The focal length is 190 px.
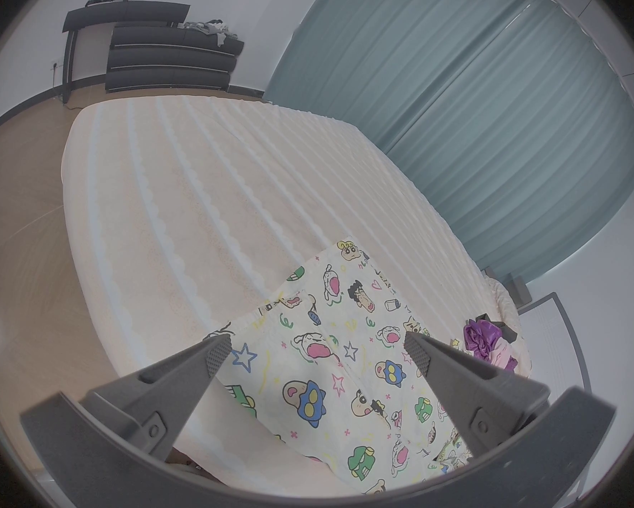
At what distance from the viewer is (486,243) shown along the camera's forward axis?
47.42 inches

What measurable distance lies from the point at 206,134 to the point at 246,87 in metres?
2.002

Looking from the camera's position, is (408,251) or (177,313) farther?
(408,251)

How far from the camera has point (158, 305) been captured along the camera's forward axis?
0.148m

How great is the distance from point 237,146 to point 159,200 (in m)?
0.221

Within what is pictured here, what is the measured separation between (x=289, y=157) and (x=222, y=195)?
0.240 metres

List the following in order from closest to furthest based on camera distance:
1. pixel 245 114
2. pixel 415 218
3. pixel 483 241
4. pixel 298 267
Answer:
pixel 298 267, pixel 245 114, pixel 415 218, pixel 483 241

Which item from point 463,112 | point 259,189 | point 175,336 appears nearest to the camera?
point 175,336

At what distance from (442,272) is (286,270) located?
1.917 feet

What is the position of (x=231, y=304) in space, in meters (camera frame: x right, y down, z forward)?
(-0.095, 0.057, 0.194)

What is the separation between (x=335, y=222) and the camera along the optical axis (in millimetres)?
381

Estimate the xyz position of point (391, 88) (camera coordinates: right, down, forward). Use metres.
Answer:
(0.583, -1.269, 1.055)

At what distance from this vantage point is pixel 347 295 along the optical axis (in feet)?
0.966

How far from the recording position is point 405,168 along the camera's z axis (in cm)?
132.2

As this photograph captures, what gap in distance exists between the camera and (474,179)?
3.512ft

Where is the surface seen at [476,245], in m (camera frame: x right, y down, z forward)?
(1.347, -0.055, 1.263)

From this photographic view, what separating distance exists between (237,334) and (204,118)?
1.579 feet

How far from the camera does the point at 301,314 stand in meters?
0.228

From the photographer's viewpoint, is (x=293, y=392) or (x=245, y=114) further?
(x=245, y=114)

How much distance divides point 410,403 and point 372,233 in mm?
366

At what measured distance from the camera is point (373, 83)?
3.595 feet

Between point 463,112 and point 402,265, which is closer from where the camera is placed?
point 402,265

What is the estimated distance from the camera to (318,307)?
254 millimetres
